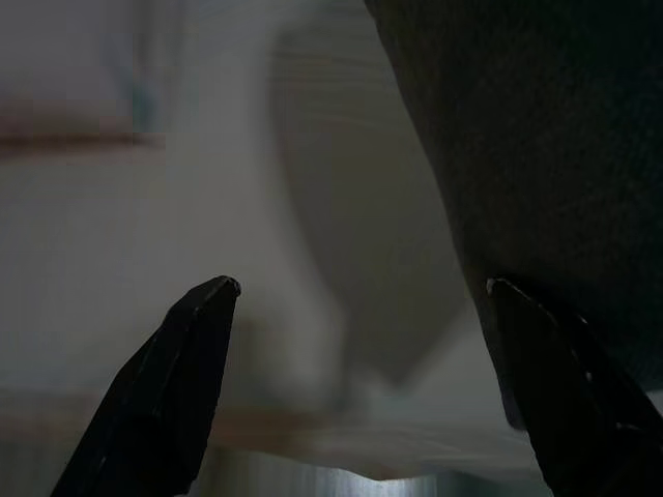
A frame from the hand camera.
Which lies at a shorter distance from the camera: the surface at (543,225) or the surface at (102,470)? The surface at (102,470).
From the camera, how far is the surface at (608,180)? (Unit: cm) 8.6 cm.
Is the surface at (604,195) or the surface at (481,176) the nearer one? The surface at (604,195).
What depth would a depth sensor at the camera report for the surface at (615,280)? (Unit: cm) 8.2 cm.
What distance is the surface at (573,17) from the camera at? (Unit: cm) 7.4 cm.
Between the surface at (543,225) and the surface at (481,176), what's the distance? (Unit: cm) 2.5 cm.
What is the true 3D distance from the surface at (608,180) to the surface at (573,17)? (Unit: cm) 3.3 cm.
